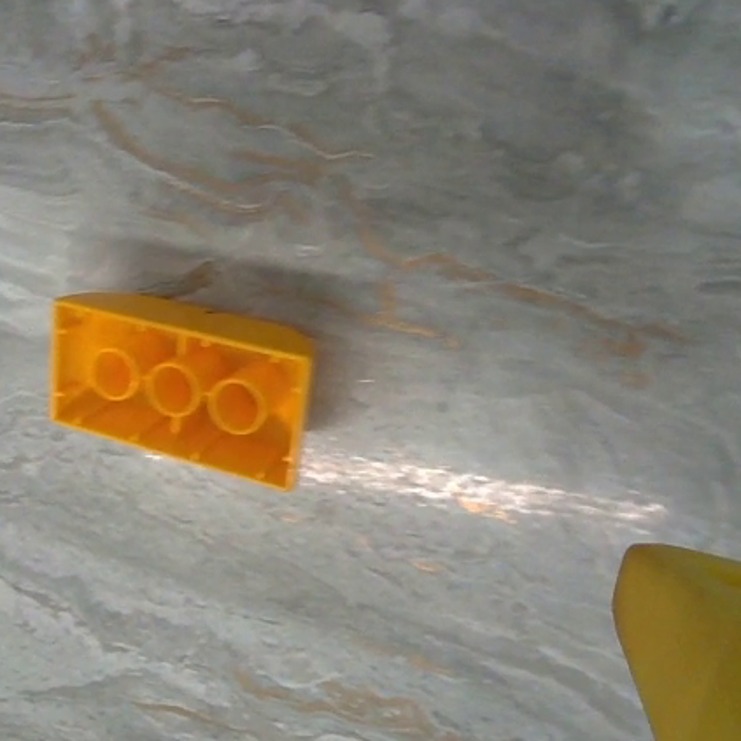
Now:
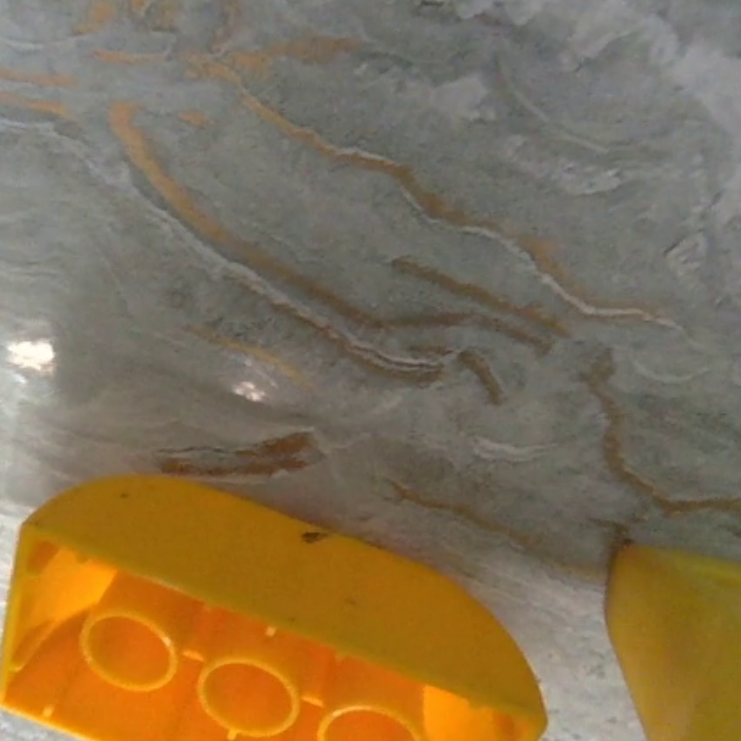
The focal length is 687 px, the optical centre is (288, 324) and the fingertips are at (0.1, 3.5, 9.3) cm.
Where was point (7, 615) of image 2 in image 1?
[53, 360]
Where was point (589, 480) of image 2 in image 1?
[357, 258]
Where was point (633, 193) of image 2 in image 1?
[334, 90]
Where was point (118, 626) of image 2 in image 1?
[106, 358]
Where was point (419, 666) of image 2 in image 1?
[242, 340]
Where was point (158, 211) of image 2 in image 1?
[120, 151]
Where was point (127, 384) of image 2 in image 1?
[117, 253]
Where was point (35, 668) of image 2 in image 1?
[70, 396]
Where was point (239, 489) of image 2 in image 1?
[181, 305]
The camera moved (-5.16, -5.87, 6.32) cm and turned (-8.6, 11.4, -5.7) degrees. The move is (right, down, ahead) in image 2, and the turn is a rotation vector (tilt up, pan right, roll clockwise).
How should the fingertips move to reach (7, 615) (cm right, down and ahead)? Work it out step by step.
Same point in image 1: (53, 360)
Lens distortion: small
With the camera's turn undone = (53, 360) rotated by (8.6, -11.4, 5.7) degrees = (-113, 222)
Parallax in y = 222 − 615 = -393 px
Pixels from centre = 222 − 324 = -102 px
Depth = (focal length × move down − pixels from centre × move ahead) ÷ parallax = (687 × (-5.87) − (-102) × 6.32) ÷ (-393) = (-4032.69 − (-644.64)) ÷ (-393) = -3388.05 ÷ (-393) = 8.6 cm
Right of the camera = (x − centre x) × depth ÷ focal length = (7 − 288) × 8.6 ÷ 687 = -3.5 cm
Down from the camera = (y − centre y) × depth ÷ focal length = (615 − 324) × 8.6 ÷ 687 = 3.6 cm
Offset = (right, down, depth) − fingertips = (-3.5, 3.6, 8.6) − (0.1, 3.5, 9.3) = (-3.6, 0.1, -0.7) cm
Would closing now pinch that exact spot? maybe
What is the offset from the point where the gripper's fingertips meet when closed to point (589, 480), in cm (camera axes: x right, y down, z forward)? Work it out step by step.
Same point in image 1: (357, 258)
Lens distortion: small
With the camera's turn undone = (357, 258) rotated by (8.6, -11.4, 5.7) degrees = (231, 152)
Parallax in x = 231 − 589 = -358 px
Pixels from centre = 231 − 288 = -57 px
Depth = (focal length × move right − pixels from centre × move ahead) ÷ parallax = (687 × (-5.16) − (-57) × 6.32) ÷ (-358) = (-3544.92 − (-360.24)) ÷ (-358) = -3184.68 ÷ (-358) = 8.9 cm
Right of the camera = (x − centre x) × depth ÷ focal length = (589 − 288) × 8.9 ÷ 687 = 3.9 cm
Down from the camera = (y − centre y) × depth ÷ focal length = (480 − 324) × 8.9 ÷ 687 = 2.0 cm
Offset = (right, down, depth) − fingertips = (3.9, 2.0, 8.9) − (0.1, 3.5, 9.3) = (3.8, -1.5, -0.4) cm
Would closing now pinch that exact spot? maybe
